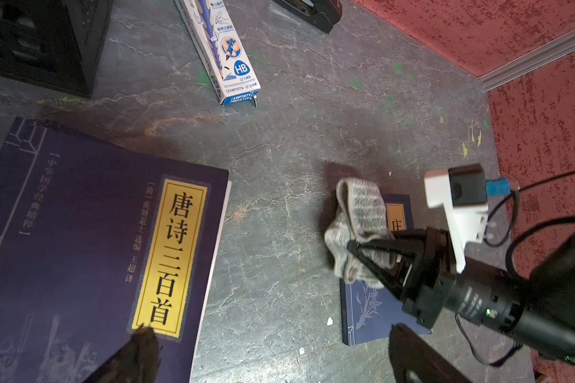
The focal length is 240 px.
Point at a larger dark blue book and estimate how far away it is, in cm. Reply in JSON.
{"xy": [84, 255], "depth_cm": 14.5}
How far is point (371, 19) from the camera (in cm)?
42.8
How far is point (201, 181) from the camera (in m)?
0.153
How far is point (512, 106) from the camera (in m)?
0.644
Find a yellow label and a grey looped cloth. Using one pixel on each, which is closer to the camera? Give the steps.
Yellow label: at (161, 303), depth ≈ 15.1 cm
Grey looped cloth: at (359, 222), depth ≈ 28.0 cm
Comparison: 15.1 < 28.0
Answer: yellow label
